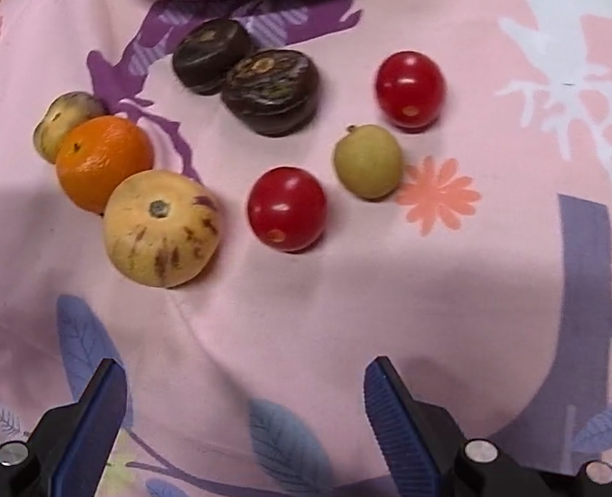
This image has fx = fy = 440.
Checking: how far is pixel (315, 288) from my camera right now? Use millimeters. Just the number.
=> 161
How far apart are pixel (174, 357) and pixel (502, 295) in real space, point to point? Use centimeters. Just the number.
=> 13
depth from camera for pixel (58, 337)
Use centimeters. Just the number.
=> 18
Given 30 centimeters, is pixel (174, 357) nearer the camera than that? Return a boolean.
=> True
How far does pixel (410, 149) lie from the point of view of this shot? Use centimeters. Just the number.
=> 17
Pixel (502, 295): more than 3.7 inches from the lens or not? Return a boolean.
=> True
